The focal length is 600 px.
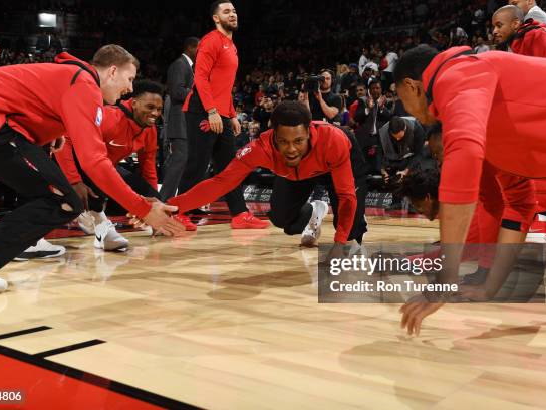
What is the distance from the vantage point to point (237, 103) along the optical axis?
12341mm

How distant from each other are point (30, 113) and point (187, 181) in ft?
7.04

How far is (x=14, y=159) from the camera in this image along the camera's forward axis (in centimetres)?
269

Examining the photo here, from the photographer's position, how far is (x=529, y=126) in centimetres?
187

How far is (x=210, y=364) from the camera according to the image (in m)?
1.76

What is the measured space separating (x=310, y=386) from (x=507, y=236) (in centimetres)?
123

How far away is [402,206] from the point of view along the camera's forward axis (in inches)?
285

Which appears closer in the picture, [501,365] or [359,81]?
[501,365]

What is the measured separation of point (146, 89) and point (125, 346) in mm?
2573

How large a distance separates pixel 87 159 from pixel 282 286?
1.11 meters

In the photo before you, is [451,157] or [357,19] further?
[357,19]

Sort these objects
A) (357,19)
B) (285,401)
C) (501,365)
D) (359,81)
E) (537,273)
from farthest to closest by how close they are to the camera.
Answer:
(357,19), (359,81), (537,273), (501,365), (285,401)

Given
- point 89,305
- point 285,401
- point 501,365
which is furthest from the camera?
point 89,305

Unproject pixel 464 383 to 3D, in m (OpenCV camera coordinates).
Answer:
(0.51, 0.47, 1.60)

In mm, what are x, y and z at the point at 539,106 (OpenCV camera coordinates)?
(819, -304, 1852)

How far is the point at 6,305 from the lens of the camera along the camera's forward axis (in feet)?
8.00

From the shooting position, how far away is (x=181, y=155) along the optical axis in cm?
560

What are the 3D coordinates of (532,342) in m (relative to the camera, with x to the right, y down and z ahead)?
(0.87, 0.46, 2.03)

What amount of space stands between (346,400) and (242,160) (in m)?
1.97

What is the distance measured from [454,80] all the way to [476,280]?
3.78 ft

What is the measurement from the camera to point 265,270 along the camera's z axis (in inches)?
132

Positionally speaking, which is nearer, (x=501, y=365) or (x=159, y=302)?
(x=501, y=365)

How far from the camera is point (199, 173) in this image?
4.89 m
